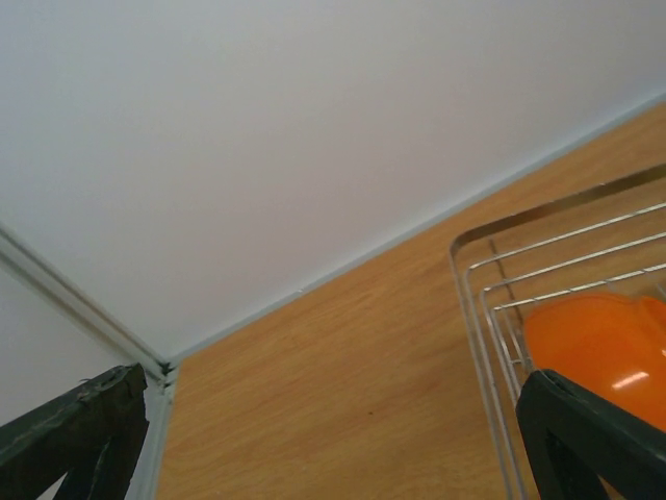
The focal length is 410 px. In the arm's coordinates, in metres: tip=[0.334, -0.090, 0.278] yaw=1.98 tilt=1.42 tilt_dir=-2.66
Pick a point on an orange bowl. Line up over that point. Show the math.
Orange bowl: pixel (602, 341)
Where the gripper would land: below the picture
Offset right in the picture ≈ 0.096 m
Offset up in the picture ≈ 0.104 m
Picture right, in the arm's axes = (cos(yaw), sin(yaw)) = (cos(1.98), sin(1.98)) = (-0.398, 0.917)
Picture up, in the arm's axes = (-sin(yaw), cos(yaw)) = (-0.917, -0.398)
Move = offset right · picture right + offset up · picture up = 0.096 · (-0.398, 0.917) + 0.104 · (-0.917, -0.398) = (-0.134, 0.047) m
Target = tip + move = (0.334, -0.090) + (-0.134, 0.047) = (0.200, -0.043) m
Distance to move = √((-0.134)² + 0.047²) = 0.142 m
Lined up already (within 0.02 m)? 0.142 ≥ 0.02, so no
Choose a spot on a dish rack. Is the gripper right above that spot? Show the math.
Dish rack: pixel (597, 239)
Where the gripper would land: below the picture
Offset right in the picture ≈ 0.177 m
Offset up in the picture ≈ 0.293 m
Picture right, in the arm's axes = (cos(yaw), sin(yaw)) = (cos(1.98), sin(1.98)) = (-0.398, 0.917)
Picture up, in the arm's axes = (-sin(yaw), cos(yaw)) = (-0.917, -0.398)
Move = offset right · picture right + offset up · picture up = 0.177 · (-0.398, 0.917) + 0.293 · (-0.917, -0.398) = (-0.339, 0.046) m
Target = tip + move = (0.334, -0.090) + (-0.339, 0.046) = (-0.005, -0.044) m
Distance to move = √((-0.339)² + 0.046²) = 0.342 m
Lined up (within 0.02 m)? 0.342 ≥ 0.02, so no
